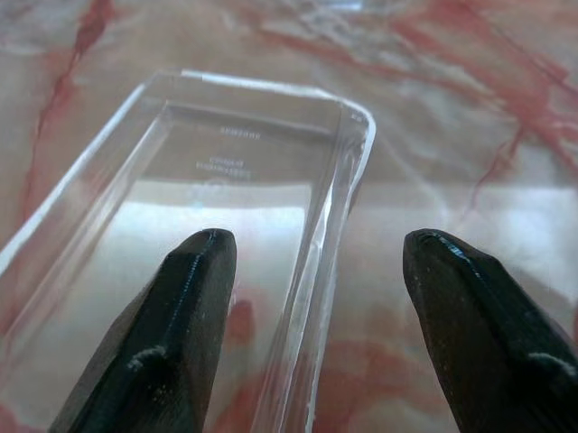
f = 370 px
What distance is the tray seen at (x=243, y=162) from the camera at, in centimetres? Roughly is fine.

14

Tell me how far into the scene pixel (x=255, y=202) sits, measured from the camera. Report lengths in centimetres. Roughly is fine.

13

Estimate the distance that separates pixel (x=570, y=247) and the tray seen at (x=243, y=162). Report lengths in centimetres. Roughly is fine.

12

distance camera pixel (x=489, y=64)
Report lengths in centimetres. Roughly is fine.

19

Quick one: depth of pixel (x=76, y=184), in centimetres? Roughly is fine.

14

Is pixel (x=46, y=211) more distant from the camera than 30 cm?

no

